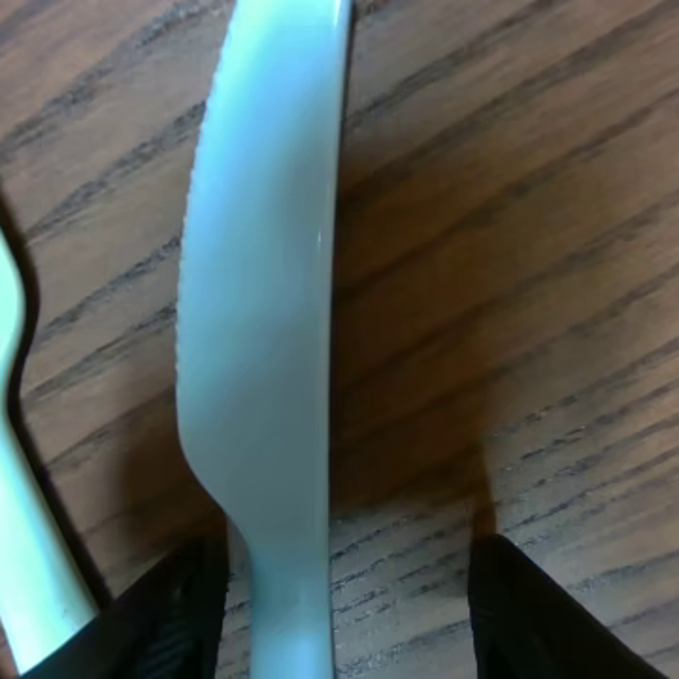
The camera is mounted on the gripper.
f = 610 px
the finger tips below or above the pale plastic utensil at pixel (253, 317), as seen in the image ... below
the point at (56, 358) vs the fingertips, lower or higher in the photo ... higher
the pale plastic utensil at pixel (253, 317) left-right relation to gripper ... left
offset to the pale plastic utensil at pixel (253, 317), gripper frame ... left by 0.5 inches, then up by 1.5 inches, then forward by 0.2 inches
